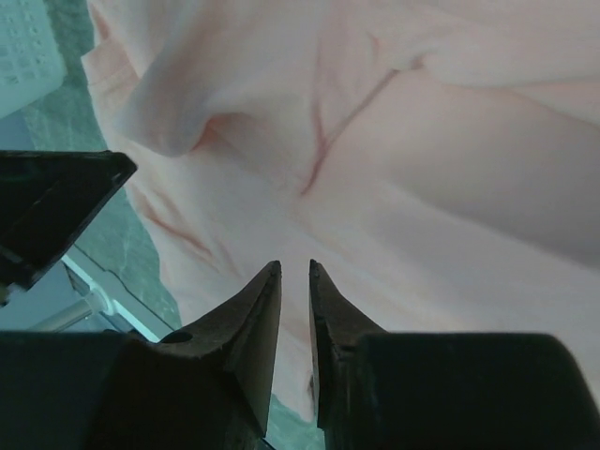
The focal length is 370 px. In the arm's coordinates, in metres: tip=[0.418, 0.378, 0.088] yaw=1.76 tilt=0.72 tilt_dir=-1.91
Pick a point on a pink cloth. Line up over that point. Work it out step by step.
Pink cloth: at (390, 141)
Going straight down, the gripper lands at: (371, 209)
Gap right in the image ≈ 0.006 m
Gap up in the image ≈ 0.038 m
Image right, in the arm's axes = (cos(yaw), sin(yaw)) = (cos(1.76), sin(1.76)) = (-0.188, 0.982)
Image up, in the arm's axes = (-sin(yaw), cos(yaw)) = (-0.982, -0.188)
Move = gap right · image right + gap up · image up = 0.006 · (-0.188, 0.982) + 0.038 · (-0.982, -0.188) = (-0.038, -0.001) m
New position = tip + move = (0.418, 0.378) + (-0.038, -0.001) = (0.380, 0.377) m
Length of the move = √((-0.038)² + (-0.001)²) = 0.038 m
Lined up before moving (within 0.02 m)? 0.038 ≥ 0.02, so no
